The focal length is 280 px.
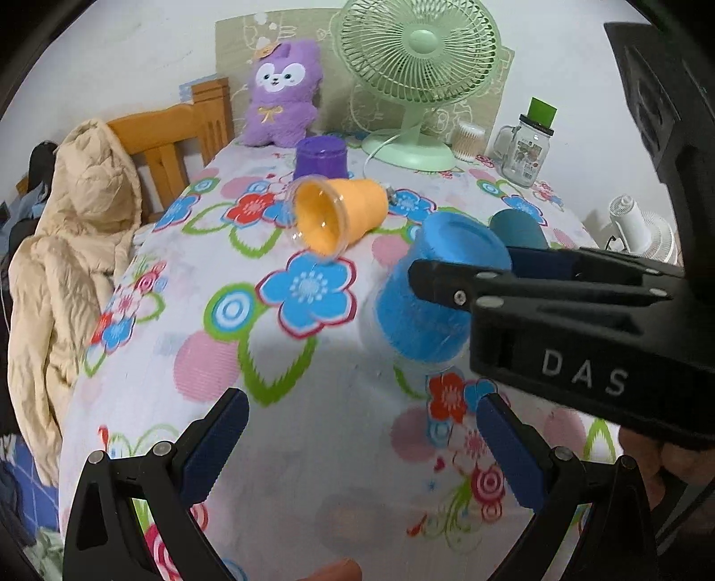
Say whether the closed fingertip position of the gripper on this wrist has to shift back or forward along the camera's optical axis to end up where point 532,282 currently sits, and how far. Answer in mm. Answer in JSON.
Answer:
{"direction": "back", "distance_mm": 60}

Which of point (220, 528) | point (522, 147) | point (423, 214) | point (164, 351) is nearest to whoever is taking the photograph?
point (220, 528)

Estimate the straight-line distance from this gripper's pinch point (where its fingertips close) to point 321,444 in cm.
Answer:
5.9

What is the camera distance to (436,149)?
419 mm

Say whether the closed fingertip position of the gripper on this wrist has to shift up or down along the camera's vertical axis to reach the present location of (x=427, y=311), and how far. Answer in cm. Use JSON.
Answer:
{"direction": "up", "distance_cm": 3.5}

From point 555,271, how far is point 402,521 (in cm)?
16.6

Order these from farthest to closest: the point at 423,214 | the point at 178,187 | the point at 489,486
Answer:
the point at 178,187
the point at 423,214
the point at 489,486

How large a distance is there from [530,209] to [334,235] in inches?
13.75

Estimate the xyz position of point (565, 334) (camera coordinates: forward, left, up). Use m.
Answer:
(0.043, -0.040, -0.005)

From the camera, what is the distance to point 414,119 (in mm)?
375

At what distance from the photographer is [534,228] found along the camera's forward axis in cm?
23.7

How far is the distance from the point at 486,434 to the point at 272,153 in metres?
0.482

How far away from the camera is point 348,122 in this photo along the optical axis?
47.3 cm

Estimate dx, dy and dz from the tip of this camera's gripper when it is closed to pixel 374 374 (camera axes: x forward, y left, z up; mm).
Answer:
(58, -10, -9)

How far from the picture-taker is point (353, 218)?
213mm

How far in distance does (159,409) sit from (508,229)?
0.345 m

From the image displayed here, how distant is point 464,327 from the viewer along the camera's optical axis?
0.139 metres

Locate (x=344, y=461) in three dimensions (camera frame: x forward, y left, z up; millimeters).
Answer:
(151, 10, -92)

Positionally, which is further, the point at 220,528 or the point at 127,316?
the point at 127,316

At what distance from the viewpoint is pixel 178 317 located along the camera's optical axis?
19.7 centimetres

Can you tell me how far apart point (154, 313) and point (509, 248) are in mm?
276

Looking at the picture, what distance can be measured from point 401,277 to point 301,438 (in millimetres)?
115

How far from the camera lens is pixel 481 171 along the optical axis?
0.441 m

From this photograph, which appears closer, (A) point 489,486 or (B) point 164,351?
(A) point 489,486

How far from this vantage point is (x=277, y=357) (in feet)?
0.620

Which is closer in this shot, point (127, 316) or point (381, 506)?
point (381, 506)

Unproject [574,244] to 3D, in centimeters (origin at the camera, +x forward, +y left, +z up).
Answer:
(33.9, -35.2, 11.0)
